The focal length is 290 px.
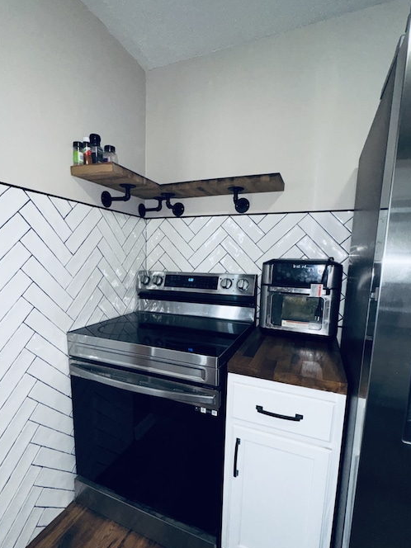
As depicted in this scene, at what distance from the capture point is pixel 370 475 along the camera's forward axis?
0.76 meters

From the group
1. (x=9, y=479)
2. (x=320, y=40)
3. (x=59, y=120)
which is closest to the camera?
(x=9, y=479)

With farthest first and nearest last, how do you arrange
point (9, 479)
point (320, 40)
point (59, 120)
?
point (320, 40)
point (59, 120)
point (9, 479)

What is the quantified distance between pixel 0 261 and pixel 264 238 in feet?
4.39

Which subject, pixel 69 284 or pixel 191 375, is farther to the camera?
pixel 69 284

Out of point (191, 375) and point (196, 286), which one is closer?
point (191, 375)

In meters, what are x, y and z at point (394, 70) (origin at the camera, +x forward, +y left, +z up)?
(0.87, -0.51, 0.54)

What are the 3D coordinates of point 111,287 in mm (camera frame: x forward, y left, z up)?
(1705, 565, -90)

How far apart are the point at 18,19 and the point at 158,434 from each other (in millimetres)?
1767

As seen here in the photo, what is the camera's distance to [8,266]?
1.11 m

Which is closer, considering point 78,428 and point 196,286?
point 78,428

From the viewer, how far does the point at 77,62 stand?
58.1 inches

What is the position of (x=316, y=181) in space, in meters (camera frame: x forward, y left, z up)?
(1.69, -0.60, 0.50)

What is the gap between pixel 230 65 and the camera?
1830 mm

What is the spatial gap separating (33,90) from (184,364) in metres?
1.30

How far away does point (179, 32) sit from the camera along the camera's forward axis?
1.70 metres

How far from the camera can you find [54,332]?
1.32 m

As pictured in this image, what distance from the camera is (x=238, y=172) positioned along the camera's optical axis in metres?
1.84

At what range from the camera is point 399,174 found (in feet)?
2.36

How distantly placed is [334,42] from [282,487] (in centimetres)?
210

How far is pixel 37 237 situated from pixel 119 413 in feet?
2.90

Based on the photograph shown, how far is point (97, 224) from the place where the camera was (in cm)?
159

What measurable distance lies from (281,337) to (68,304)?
1089mm
